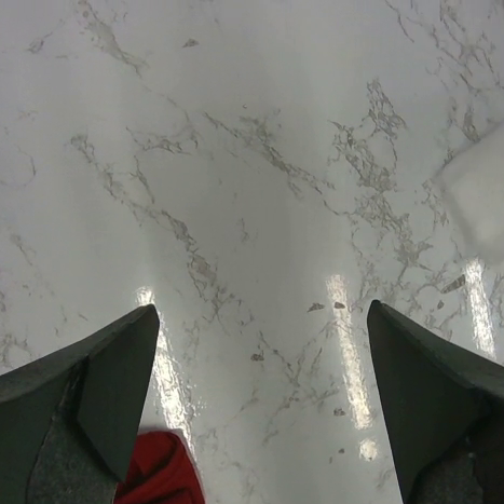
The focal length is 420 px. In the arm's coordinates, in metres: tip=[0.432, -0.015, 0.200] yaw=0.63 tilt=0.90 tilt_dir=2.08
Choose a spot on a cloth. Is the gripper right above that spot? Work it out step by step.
Cloth: pixel (162, 488)
Going straight down, the gripper lands at: (228, 287)
Gap right in the picture ≈ -0.051 m
Gap up in the picture ≈ -0.147 m
Picture right, in the arm's axes = (cos(yaw), sin(yaw)) = (cos(0.63), sin(0.63)) = (0.808, 0.589)
Picture up, in the arm's axes = (-sin(yaw), cos(yaw)) = (-0.589, 0.808)
Move = gap right * picture right + gap up * picture up = -0.051 * (0.808, 0.589) + (-0.147) * (-0.589, 0.808) = (0.045, -0.149) m
Target = tip + move = (0.432, -0.015) + (0.045, -0.149) = (0.477, -0.164) m
Length of the move = sqrt(0.045^2 + (-0.149)^2) = 0.156 m
Lined up (within 0.02 m)? 0.156 >= 0.02, so no
